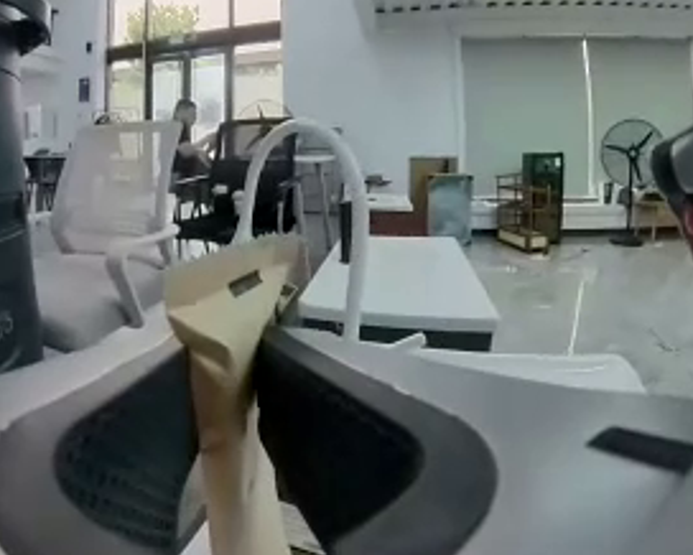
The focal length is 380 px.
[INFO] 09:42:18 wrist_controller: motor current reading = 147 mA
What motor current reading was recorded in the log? The recorded motor current reading was 147 mA.
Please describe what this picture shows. A gripper holds a tan paper item in a bright indoor room with chairs, a white table, a standing fan and a person seated near tall windows.
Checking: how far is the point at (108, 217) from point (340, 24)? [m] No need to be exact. 4.5 metres
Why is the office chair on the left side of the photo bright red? The office chair on the left is not red; it is white and grey.
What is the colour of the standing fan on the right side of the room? Black
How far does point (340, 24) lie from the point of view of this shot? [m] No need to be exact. 4.3 metres
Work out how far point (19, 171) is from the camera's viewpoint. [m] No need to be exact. 0.4 metres
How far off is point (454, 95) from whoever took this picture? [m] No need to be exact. 4.5 metres
